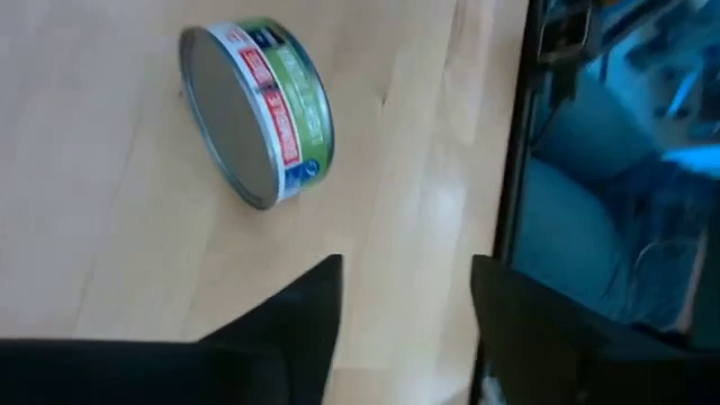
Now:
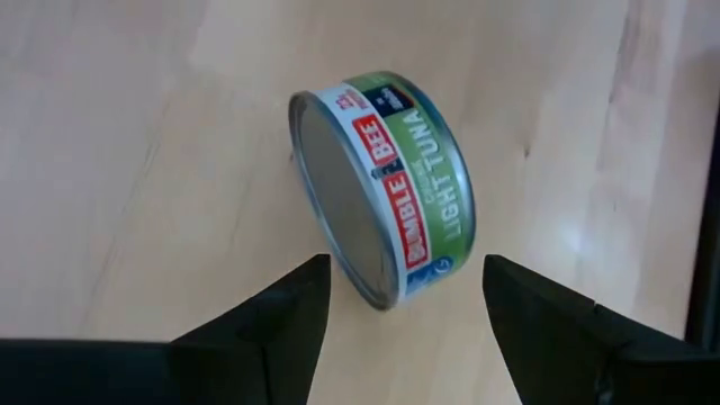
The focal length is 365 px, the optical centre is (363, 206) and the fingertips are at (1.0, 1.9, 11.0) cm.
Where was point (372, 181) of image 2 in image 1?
[255, 95]
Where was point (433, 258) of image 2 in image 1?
[304, 159]
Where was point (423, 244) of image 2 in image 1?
[295, 146]
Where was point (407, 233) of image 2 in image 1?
[283, 135]
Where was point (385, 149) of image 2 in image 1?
[264, 73]
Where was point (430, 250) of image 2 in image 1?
[301, 151]
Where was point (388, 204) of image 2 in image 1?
[268, 112]
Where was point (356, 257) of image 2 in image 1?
[237, 165]
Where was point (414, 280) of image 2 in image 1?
[290, 177]
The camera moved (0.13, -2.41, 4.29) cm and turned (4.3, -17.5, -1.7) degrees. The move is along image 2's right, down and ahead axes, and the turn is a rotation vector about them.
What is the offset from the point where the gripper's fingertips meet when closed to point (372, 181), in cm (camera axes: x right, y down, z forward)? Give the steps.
Match in image 1: (255, 95)
Lens distortion: small
With the camera's turn undone = (255, 95) rotated by (-4.3, 17.5, 1.7) degrees = (373, 127)
Shift in y = 127 - 181 = -54 px
Pixels from centre = 127 - 206 = -79 px
Depth = (focal length * move down - pixels from centre * move ahead) / shift = (365 * (-2.41) - (-79) * 4.29) / (-54) = (-879.65 - (-338.91)) / (-54) = -540.74 / (-54) = 10.0 cm
Right of the camera = (x - centre x) * depth / focal length = (372 - 363) * 10.0 / 365 = 0.2 cm
Down from the camera = (y - centre y) * depth / focal length = (181 - 206) * 10.0 / 365 = -0.7 cm
Offset = (right, down, depth) - fingertips = (0.2, -0.7, 10.0) - (1.0, 1.9, 11.0) = (-0.8, -2.6, -1.0) cm
Between the fingers? no
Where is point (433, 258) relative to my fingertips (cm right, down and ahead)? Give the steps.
Match in image 1: (304, 159)
Lens distortion: small
With the camera's turn undone = (304, 159) rotated by (-4.3, 17.5, 1.7) degrees = (417, 187)
Shift in y = 187 - 258 = -71 px
Pixels from centre = 187 - 206 = -19 px
Depth = (focal length * move down - pixels from centre * move ahead) / shift = (365 * (-2.41) - (-19) * 4.29) / (-71) = (-879.65 - (-81.51)) / (-71) = -798.14 / (-71) = 11.2 cm
Right of the camera = (x - centre x) * depth / focal length = (433 - 363) * 11.2 / 365 = 2.1 cm
Down from the camera = (y - centre y) * depth / focal length = (258 - 206) * 11.2 / 365 = 1.6 cm
Offset = (right, down, depth) - fingertips = (2.1, 1.6, 11.2) - (1.0, 1.9, 11.0) = (1.1, -0.3, 0.2) cm
Between the fingers? yes
